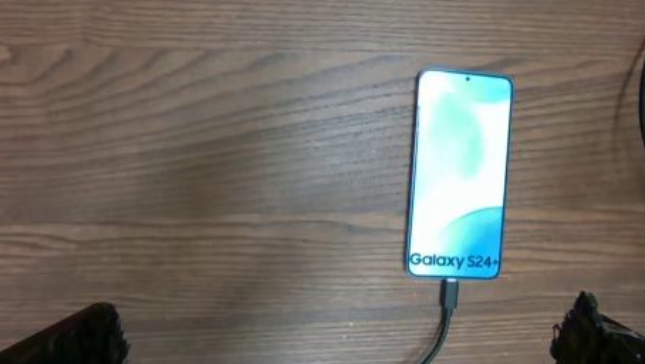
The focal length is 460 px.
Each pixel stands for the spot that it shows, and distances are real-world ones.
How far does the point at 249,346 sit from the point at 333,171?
0.467ft

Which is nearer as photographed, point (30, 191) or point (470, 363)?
point (30, 191)

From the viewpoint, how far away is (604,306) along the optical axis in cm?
37.1

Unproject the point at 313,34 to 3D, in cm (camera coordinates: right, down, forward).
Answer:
(-0.7, -11.0, 34.2)

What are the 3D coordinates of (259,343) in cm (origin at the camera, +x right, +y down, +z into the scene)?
(-4.6, 11.9, 34.7)

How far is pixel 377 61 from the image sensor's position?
1.137ft

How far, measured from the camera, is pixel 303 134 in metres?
0.344

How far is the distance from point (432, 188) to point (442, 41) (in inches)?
4.49

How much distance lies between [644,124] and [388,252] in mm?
229

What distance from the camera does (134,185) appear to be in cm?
33.5

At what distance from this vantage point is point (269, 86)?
340 millimetres

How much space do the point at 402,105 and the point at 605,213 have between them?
194 mm

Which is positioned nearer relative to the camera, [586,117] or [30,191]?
[30,191]

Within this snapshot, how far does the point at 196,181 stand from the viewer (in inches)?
13.32

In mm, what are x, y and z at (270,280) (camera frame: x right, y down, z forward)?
(-38, 73, 346)

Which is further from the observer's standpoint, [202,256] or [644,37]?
[644,37]

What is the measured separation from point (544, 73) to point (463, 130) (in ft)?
0.286

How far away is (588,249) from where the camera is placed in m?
0.368

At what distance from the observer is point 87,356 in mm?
88

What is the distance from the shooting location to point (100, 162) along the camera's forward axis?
1.090ft

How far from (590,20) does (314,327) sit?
0.330 meters
